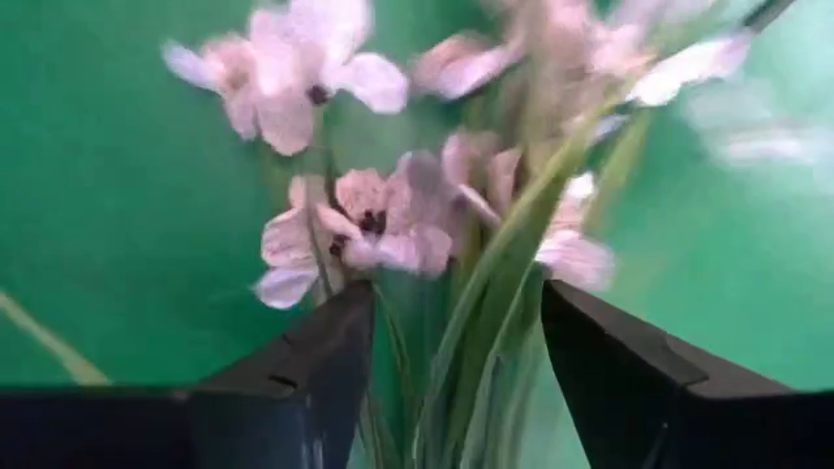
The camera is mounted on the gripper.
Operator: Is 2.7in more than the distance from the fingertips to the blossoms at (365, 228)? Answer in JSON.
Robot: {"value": true}
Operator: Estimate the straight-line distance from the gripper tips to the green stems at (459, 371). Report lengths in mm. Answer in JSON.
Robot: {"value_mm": 18}
